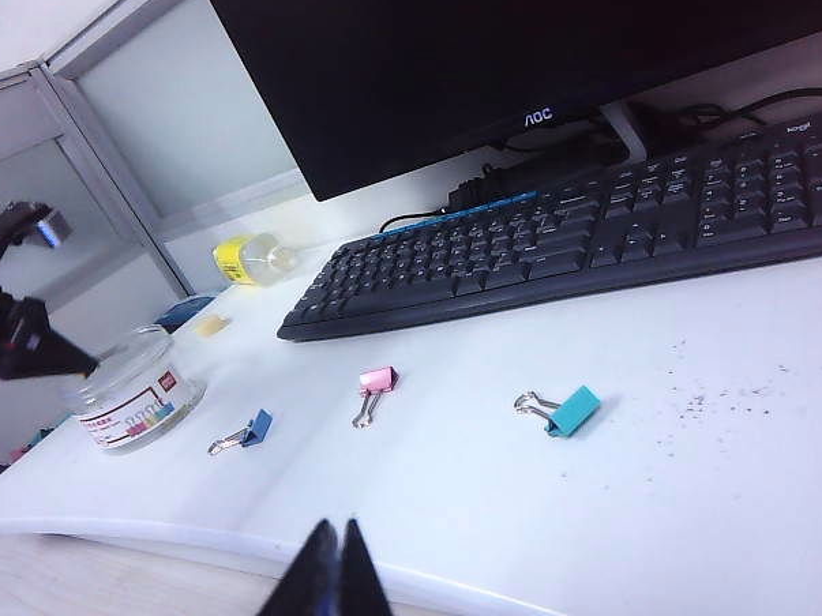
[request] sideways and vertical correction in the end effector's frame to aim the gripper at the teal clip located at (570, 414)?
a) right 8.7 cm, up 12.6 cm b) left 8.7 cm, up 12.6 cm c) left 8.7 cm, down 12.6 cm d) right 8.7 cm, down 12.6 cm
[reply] d) right 8.7 cm, down 12.6 cm
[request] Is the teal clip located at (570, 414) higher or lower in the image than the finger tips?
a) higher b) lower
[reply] a) higher
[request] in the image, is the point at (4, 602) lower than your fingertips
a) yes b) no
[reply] a) yes
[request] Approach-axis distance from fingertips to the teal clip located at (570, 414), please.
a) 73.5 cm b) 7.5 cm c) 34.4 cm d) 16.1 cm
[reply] d) 16.1 cm
